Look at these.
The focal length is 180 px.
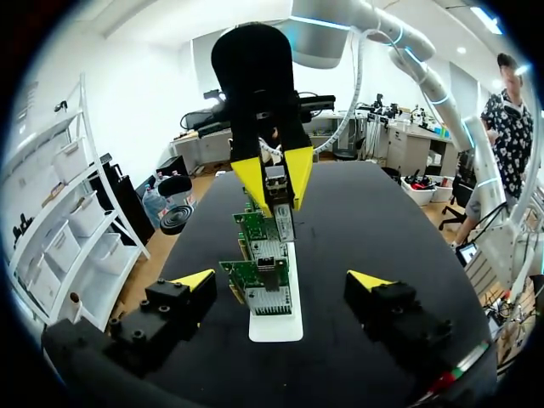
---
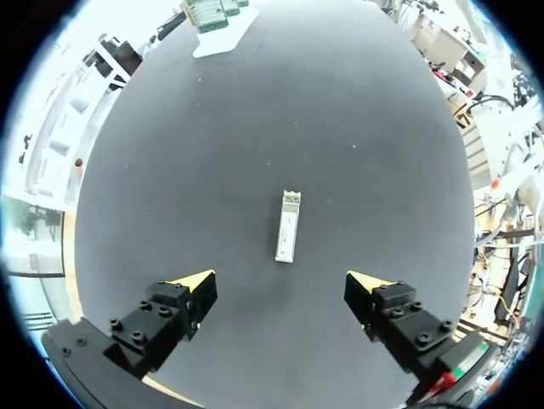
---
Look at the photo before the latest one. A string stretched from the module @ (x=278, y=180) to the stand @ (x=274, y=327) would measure 23 cm.
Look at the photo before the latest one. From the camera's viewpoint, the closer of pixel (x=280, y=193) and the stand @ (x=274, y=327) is pixel (x=280, y=193).
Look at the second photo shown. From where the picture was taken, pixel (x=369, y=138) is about 16 cm away.
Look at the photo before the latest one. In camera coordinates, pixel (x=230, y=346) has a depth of 20 cm.
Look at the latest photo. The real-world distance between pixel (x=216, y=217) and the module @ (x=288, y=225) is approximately 6 cm.
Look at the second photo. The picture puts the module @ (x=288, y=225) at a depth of 14 cm.
